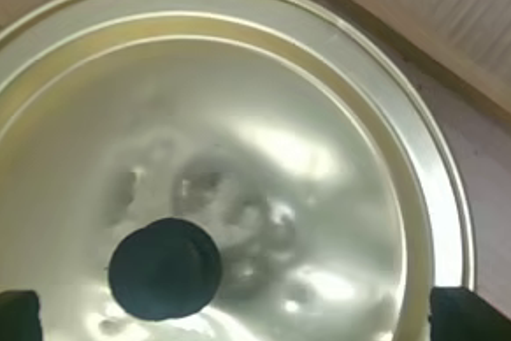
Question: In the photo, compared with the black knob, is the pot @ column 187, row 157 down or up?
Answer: up

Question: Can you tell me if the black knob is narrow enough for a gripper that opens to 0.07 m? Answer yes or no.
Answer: yes

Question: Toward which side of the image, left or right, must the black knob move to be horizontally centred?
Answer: right

